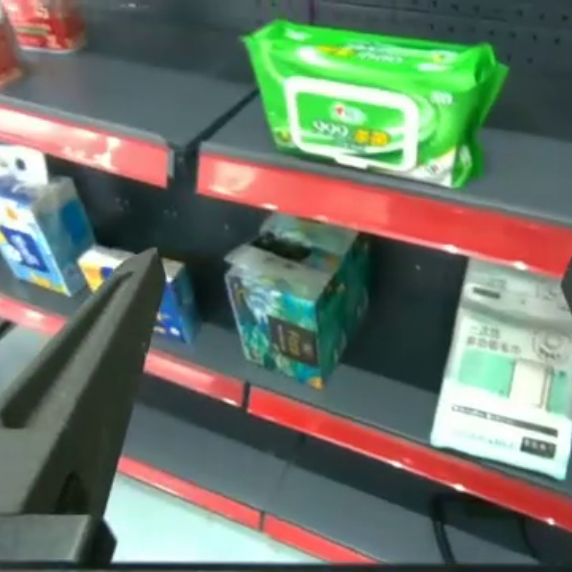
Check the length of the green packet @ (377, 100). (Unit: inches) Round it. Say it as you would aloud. Seven inches.
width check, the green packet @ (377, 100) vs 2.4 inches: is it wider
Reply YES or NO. YES.
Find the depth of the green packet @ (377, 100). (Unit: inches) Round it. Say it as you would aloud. Fifteen inches.
